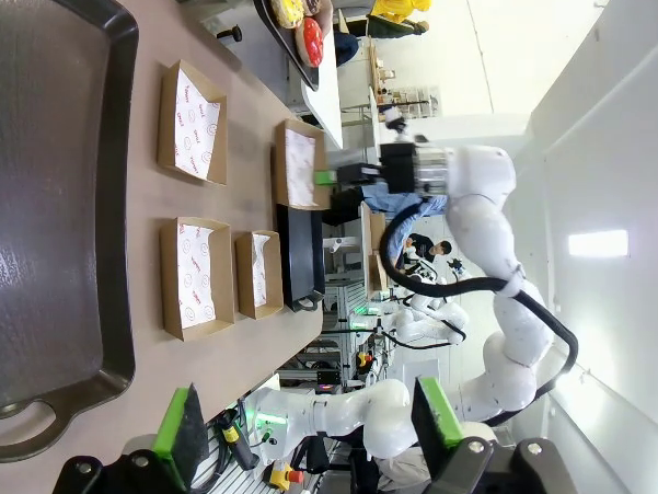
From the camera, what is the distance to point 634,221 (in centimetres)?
204.0

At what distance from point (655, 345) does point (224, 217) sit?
2459 mm

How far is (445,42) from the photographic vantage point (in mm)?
4396

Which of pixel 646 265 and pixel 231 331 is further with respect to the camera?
pixel 646 265

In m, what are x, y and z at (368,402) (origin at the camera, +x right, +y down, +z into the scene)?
(0.104, 0.403, 0.976)

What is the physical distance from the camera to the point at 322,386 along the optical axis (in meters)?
2.498

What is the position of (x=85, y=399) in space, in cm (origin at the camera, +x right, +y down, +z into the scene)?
(-21.1, 13.1, 28.3)

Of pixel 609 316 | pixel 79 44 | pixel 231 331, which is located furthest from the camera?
pixel 609 316

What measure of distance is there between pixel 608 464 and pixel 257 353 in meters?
2.832

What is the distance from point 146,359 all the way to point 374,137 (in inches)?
161.76

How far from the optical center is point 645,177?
1861mm

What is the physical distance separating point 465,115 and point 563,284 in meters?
2.224

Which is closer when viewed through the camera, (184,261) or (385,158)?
(184,261)

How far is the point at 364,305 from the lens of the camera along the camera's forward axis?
2.864m

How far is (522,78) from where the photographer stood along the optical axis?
4152 millimetres

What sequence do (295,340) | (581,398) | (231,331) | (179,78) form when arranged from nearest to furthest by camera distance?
1. (179,78)
2. (231,331)
3. (295,340)
4. (581,398)

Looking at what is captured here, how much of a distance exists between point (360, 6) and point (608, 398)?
507.8cm

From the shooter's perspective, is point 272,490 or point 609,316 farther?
point 609,316

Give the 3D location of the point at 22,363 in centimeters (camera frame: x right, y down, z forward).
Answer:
(-23.9, 8.9, 23.5)

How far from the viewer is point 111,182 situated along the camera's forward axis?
0.341 m

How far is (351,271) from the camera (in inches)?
109.17

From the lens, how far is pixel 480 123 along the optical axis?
429.0cm

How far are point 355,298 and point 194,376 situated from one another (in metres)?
2.248
